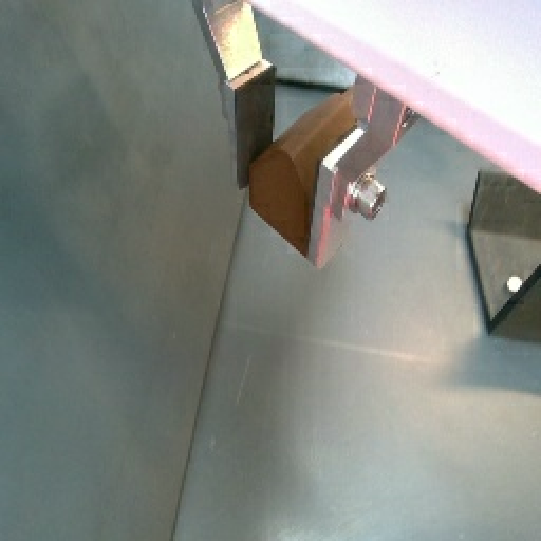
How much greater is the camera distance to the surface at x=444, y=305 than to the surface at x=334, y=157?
152 millimetres
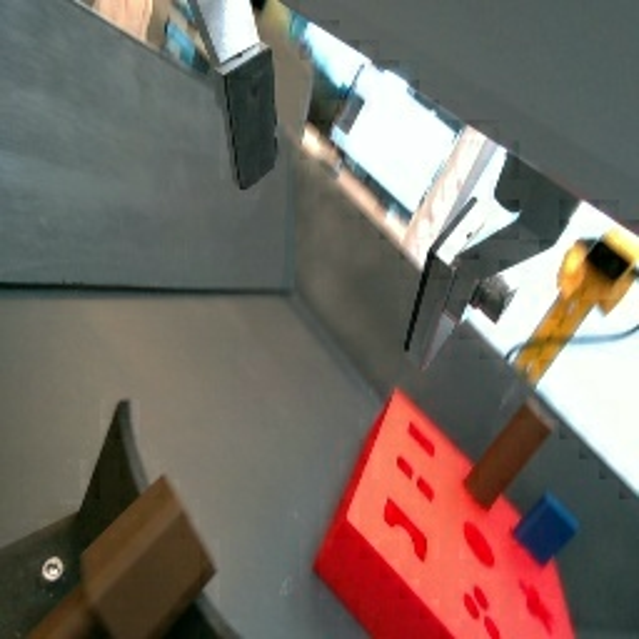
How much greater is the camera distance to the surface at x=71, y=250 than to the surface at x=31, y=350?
61 millimetres
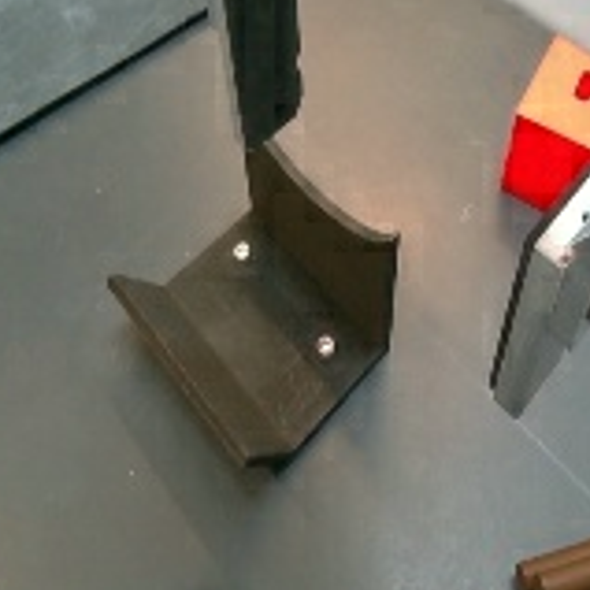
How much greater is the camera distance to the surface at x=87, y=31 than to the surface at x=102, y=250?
76 millimetres
